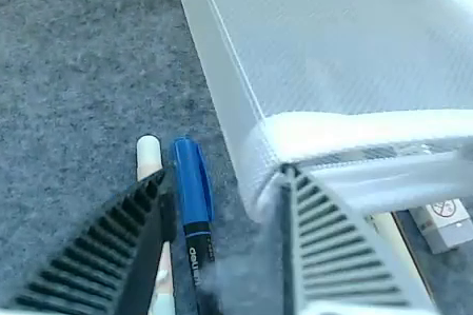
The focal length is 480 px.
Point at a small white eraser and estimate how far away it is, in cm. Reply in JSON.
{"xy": [442, 220], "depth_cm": 20.7}
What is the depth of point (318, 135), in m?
0.121
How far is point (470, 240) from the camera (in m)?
0.206
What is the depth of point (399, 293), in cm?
7.9
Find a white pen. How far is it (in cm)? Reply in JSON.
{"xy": [150, 162], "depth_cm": 22.2}
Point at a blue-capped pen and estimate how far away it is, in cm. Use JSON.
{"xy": [192, 194], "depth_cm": 21.4}
